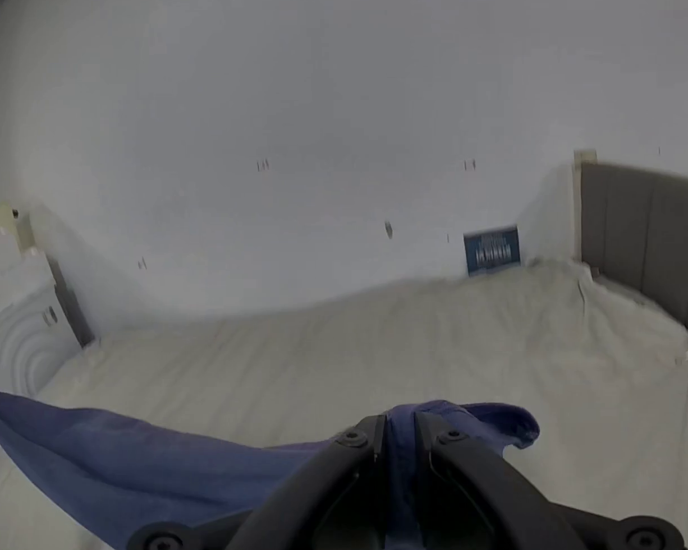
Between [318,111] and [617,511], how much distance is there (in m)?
1.053

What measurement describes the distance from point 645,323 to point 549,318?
0.203 metres

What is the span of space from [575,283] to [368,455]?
0.769 metres

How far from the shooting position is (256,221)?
999 mm

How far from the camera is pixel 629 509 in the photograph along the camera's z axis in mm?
182

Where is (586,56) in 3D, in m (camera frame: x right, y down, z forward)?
(0.699, -0.692, 0.625)

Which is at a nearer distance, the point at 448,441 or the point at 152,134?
the point at 448,441

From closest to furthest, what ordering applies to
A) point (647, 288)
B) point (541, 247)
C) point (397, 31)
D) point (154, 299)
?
point (647, 288)
point (397, 31)
point (541, 247)
point (154, 299)

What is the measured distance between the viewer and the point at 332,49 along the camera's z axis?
2.543ft

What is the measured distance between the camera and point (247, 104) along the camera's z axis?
87.1cm

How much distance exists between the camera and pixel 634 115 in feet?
2.121

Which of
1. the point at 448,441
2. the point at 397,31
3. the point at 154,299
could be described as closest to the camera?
the point at 448,441

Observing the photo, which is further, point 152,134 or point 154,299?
point 154,299

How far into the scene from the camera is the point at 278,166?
927 millimetres

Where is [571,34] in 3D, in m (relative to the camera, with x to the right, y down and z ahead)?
(0.644, -0.755, 0.610)

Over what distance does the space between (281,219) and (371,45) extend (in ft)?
1.915

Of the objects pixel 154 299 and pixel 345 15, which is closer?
pixel 345 15

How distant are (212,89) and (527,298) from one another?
43.05 inches

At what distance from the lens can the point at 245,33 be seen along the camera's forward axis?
0.788 metres

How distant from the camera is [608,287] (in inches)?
21.52

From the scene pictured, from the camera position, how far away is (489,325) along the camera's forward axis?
0.613 meters

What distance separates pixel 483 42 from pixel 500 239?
1.997 feet

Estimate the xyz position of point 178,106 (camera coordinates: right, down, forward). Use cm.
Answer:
(-57.8, -55.2, 90.2)
